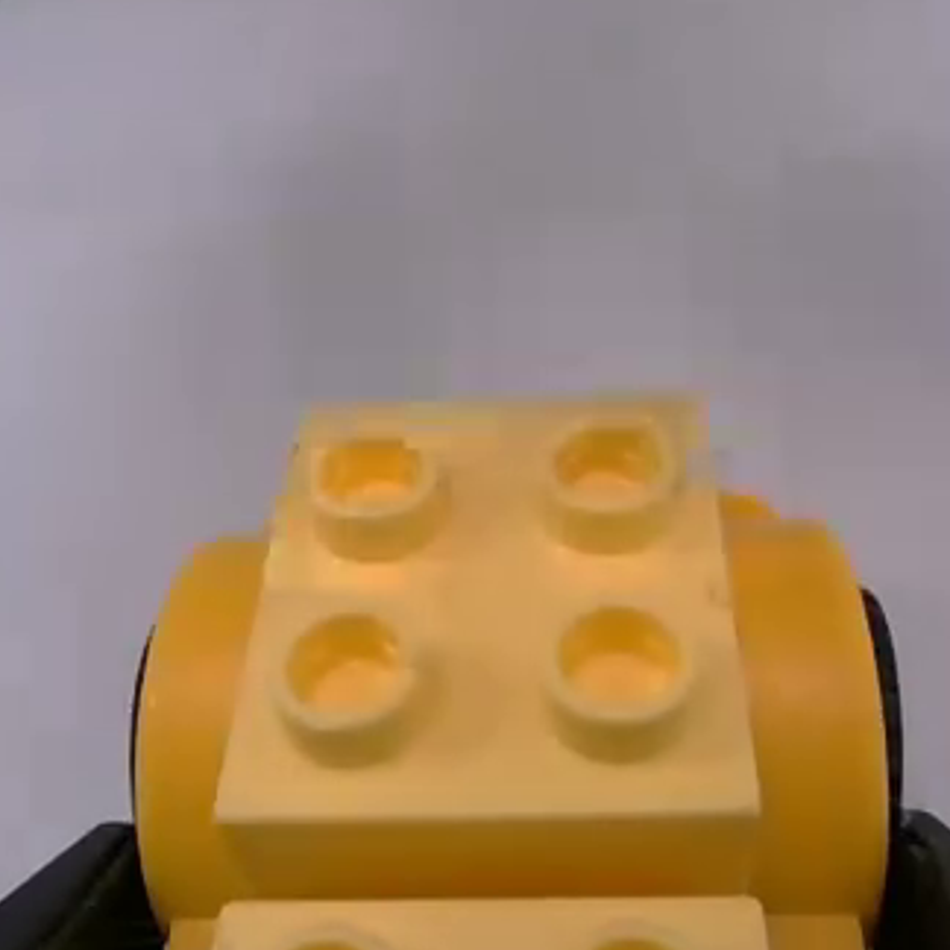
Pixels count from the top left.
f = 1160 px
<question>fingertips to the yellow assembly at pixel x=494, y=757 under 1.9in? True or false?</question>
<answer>true</answer>
